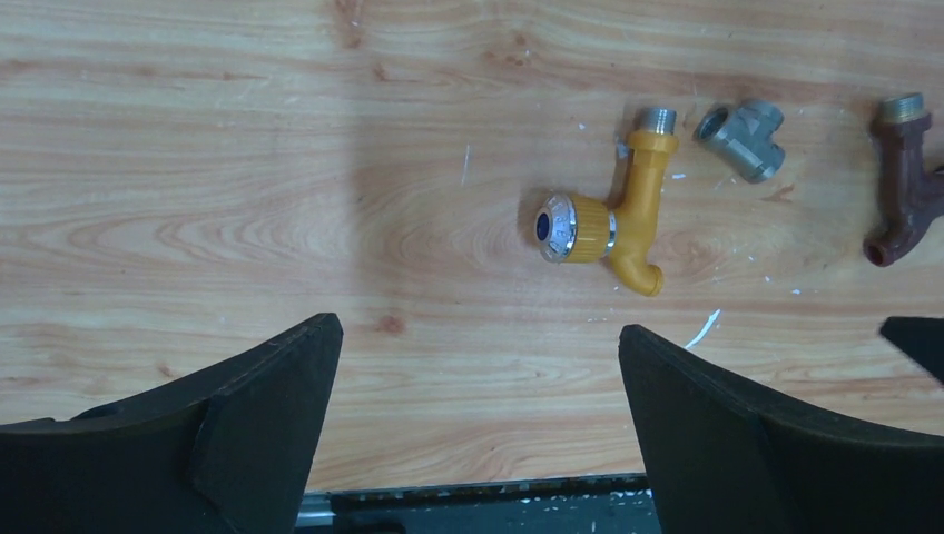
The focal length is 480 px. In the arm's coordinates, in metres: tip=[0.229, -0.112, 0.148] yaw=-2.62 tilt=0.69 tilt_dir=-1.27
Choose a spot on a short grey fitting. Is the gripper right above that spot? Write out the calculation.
Short grey fitting: at (736, 130)
Where the gripper would land: (441, 257)
Gap right in the image ≈ 0.164 m
Gap up in the image ≈ 0.075 m
Image right, in the arm's axes = (cos(yaw), sin(yaw)) = (cos(-2.62), sin(-2.62)) = (-0.867, -0.498)
Image up, in the arm's axes = (-sin(yaw), cos(yaw)) = (0.498, -0.867)
Move = gap right × image right + gap up × image up = 0.164 × (-0.867, -0.498) + 0.075 × (0.498, -0.867) = (-0.105, -0.147) m
Target = tip + move = (0.229, -0.112) + (-0.105, -0.147) = (0.124, -0.259) m
Distance to move = √((-0.105)² + (-0.147)²) = 0.181 m
Lined up (within 0.02 m)? 0.181 ≥ 0.02, so no
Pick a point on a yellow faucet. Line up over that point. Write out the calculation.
Yellow faucet: at (584, 233)
Where the gripper would land: (441, 257)
Gap right in the image ≈ 0.073 m
Gap up in the image ≈ 0.018 m
Image right, in the arm's axes = (cos(yaw), sin(yaw)) = (cos(-2.62), sin(-2.62)) = (-0.867, -0.498)
Image up, in the arm's axes = (-sin(yaw), cos(yaw)) = (0.498, -0.867)
Move = gap right × image right + gap up × image up = 0.073 × (-0.867, -0.498) + 0.018 × (0.498, -0.867) = (-0.054, -0.052) m
Target = tip + move = (0.229, -0.112) + (-0.054, -0.052) = (0.175, -0.164) m
Distance to move = √((-0.054)² + (-0.052)²) = 0.075 m
Lined up before the move (within 0.02 m)? 0.075 ≥ 0.02, so no
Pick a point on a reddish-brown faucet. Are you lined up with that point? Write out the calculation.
Reddish-brown faucet: at (910, 188)
Where the gripper would land: (441, 257)
Gap right in the image ≈ 0.294 m
Gap up in the image ≈ 0.043 m
Image right, in the arm's axes = (cos(yaw), sin(yaw)) = (cos(-2.62), sin(-2.62)) = (-0.867, -0.498)
Image up, in the arm's axes = (-sin(yaw), cos(yaw)) = (0.498, -0.867)
Move = gap right × image right + gap up × image up = 0.294 × (-0.867, -0.498) + 0.043 × (0.498, -0.867) = (-0.233, -0.184) m
Target = tip + move = (0.229, -0.112) + (-0.233, -0.184) = (-0.004, -0.296) m
Distance to move = √((-0.233)² + (-0.184)²) = 0.297 m
Lined up (within 0.02 m)? 0.297 ≥ 0.02, so no
